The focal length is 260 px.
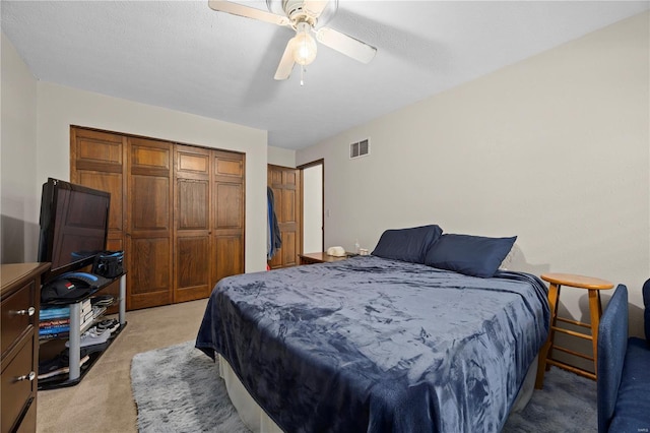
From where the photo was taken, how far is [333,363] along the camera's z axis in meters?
0.84

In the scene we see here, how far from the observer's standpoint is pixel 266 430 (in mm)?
1171

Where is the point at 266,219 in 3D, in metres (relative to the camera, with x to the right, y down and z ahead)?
(-0.96, 0.04, 4.25)

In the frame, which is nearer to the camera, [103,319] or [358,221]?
[103,319]

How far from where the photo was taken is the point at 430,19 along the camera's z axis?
5.94 feet

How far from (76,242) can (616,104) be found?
4.22 meters

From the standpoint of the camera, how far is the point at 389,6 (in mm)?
1693

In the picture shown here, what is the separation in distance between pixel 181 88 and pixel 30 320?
8.30 feet

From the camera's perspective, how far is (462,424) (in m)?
0.75

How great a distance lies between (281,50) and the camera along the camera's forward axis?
2.15 metres

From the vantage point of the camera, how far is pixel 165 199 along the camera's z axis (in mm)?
3371

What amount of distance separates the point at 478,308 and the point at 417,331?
49 centimetres

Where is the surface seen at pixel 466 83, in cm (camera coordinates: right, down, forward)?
(146, -137, 265)

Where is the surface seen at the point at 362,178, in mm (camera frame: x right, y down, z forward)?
(548, -563, 3803)

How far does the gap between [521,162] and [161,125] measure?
404cm

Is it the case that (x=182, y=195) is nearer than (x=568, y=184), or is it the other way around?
(x=568, y=184)

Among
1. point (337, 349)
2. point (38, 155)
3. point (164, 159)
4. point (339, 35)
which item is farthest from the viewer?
point (164, 159)

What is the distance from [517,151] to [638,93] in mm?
740

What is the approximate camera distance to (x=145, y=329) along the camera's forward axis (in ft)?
8.58

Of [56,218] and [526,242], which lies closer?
[56,218]

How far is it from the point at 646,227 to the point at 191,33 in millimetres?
3498

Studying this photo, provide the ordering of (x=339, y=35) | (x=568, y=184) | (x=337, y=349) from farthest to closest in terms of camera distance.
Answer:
(x=568, y=184), (x=339, y=35), (x=337, y=349)

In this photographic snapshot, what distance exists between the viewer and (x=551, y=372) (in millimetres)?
1937
